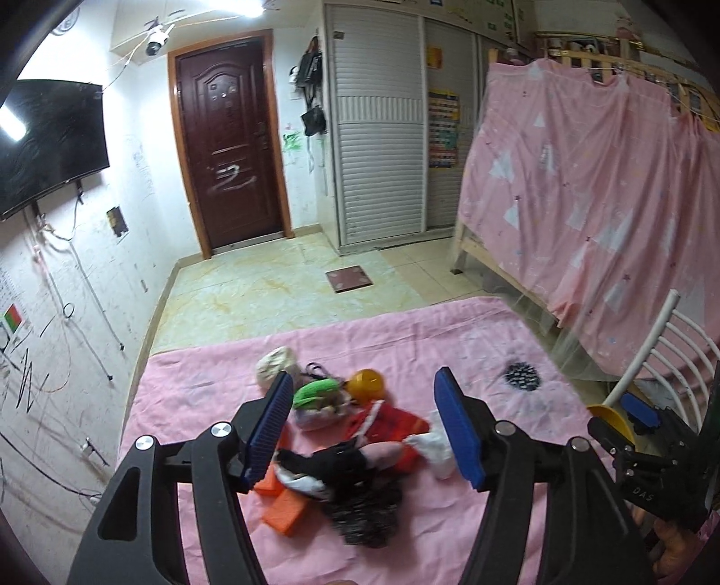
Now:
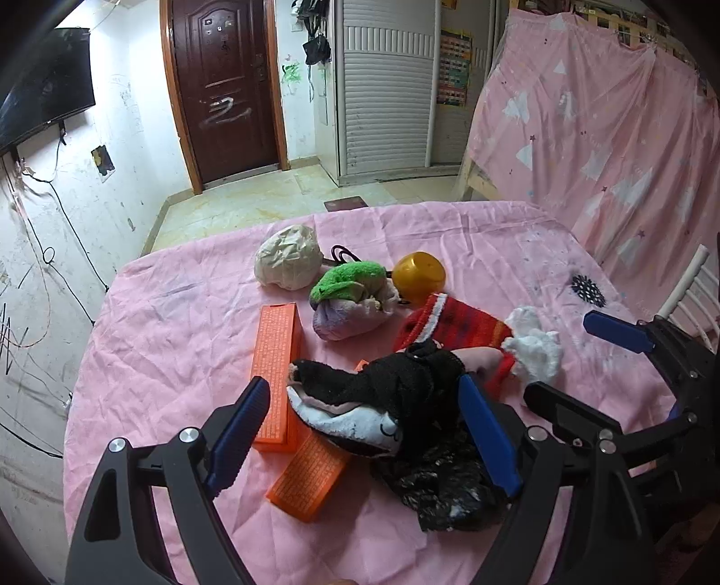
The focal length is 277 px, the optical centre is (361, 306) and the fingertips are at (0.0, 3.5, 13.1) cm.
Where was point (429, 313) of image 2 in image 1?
[367, 415]
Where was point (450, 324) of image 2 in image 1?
[382, 422]
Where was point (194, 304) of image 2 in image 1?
[214, 398]
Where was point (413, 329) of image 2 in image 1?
[355, 425]
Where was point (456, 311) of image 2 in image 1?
[387, 413]
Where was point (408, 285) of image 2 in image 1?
[357, 392]
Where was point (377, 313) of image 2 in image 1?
[332, 415]
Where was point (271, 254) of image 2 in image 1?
[265, 371]
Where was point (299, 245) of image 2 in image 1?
[284, 364]
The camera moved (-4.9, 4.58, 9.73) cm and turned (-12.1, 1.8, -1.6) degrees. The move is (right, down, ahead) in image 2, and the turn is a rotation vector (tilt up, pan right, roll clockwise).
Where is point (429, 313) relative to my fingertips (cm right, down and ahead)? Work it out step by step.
In image 1: (367, 415)
Lens distortion: small
With the camera's turn undone = (367, 415) rotated by (12.1, -1.8, 1.6) degrees = (356, 352)
Disparity in x = 356 - 429 = -73 px
Pixels from centre = 356 - 361 = -5 px
Depth = (focal length · move right - pixels from centre · move ahead) / disparity = (277 · (-4.9) - (-5) · 9.73) / (-73) = (-1357.3 - (-48.65)) / (-73) = -1308.65 / (-73) = 17.9 cm
Right of the camera = (x - centre x) · depth / focal length = (429 - 361) · 17.9 / 277 = 4.4 cm
Down from the camera = (y - centre y) · depth / focal length = (313 - 306) · 17.9 / 277 = 0.5 cm
From the fingertips = (right, down, depth) - fingertips = (4.4, 0.5, 17.9) - (0.0, 3.5, 13.1) = (4.4, -3.0, 4.8) cm
Between the fingers? no
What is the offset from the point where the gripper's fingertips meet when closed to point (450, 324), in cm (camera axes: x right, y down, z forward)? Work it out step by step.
In image 1: (382, 422)
Lens distortion: small
With the camera's turn undone = (382, 422) rotated by (12.1, -1.8, 1.6) degrees = (370, 358)
Disparity in x = 370 - 450 = -80 px
Pixels from centre = 370 - 361 = 9 px
Depth = (focal length · move right - pixels from centre · move ahead) / disparity = (277 · (-4.9) - 9 · 9.73) / (-80) = (-1357.3 - 87.57) / (-80) = -1444.87 / (-80) = 18.1 cm
Right of the camera ≈ 6.0 cm
Down from the camera ≈ 1.2 cm
From the fingertips = (right, down, depth) - fingertips = (6.0, 1.2, 18.1) - (0.0, 3.5, 13.1) = (6.0, -2.3, 5.0) cm
Between the fingers? no
